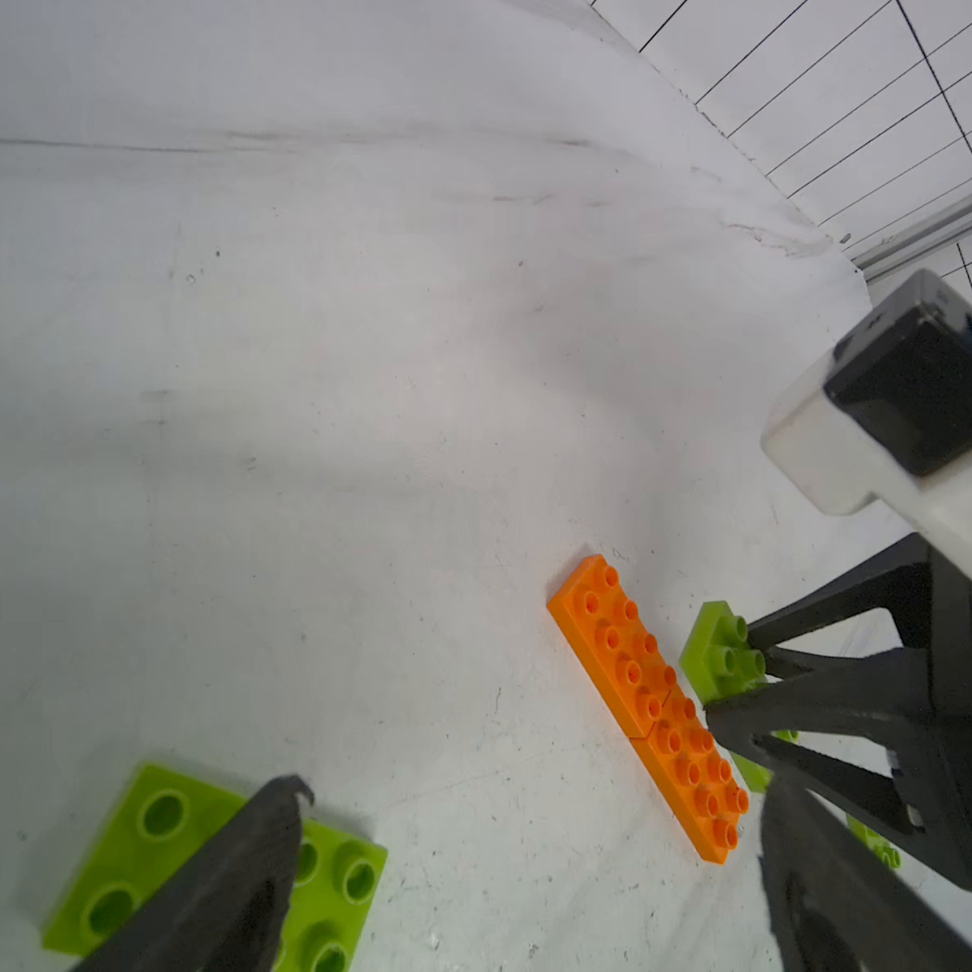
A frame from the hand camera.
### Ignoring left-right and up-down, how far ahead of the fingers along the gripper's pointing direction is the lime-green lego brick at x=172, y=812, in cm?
1.2 centimeters

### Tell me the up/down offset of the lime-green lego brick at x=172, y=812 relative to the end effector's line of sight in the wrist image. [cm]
down by 2.2 centimeters

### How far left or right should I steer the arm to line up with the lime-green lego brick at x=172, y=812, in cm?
left by 7.0 centimeters

